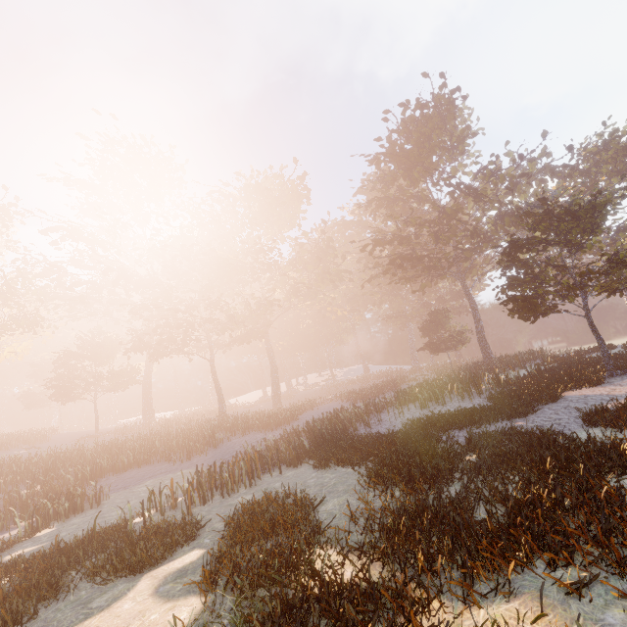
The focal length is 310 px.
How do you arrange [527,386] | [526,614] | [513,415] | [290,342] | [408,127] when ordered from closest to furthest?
[526,614], [513,415], [527,386], [408,127], [290,342]

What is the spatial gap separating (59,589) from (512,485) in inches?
387

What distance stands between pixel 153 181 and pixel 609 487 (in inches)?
1963

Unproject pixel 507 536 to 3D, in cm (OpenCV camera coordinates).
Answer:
(288, 330, 464)

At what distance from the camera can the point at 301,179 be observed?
4969cm

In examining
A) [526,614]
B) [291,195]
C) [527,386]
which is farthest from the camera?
[291,195]

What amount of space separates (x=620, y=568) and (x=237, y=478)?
35.1 feet

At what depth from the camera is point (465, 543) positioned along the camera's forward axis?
4898 millimetres

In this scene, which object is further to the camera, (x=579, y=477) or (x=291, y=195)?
(x=291, y=195)

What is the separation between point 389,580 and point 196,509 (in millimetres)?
8329

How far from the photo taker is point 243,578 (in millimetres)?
5273

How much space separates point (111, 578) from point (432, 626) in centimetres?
709

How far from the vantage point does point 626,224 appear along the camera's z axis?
2688 centimetres

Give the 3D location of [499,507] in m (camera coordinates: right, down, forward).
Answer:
(3.49, 3.65, 5.89)

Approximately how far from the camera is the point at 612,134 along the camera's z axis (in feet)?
96.7

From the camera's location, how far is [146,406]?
43.7m

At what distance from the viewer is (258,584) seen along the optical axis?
5199 millimetres

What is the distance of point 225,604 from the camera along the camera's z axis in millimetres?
5051

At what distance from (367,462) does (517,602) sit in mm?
7399

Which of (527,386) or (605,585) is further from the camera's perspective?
(527,386)

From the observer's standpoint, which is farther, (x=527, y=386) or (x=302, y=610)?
(x=527, y=386)

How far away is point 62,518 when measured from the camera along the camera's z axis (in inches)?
578

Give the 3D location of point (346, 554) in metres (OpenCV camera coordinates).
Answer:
(0.59, 4.36, 5.66)
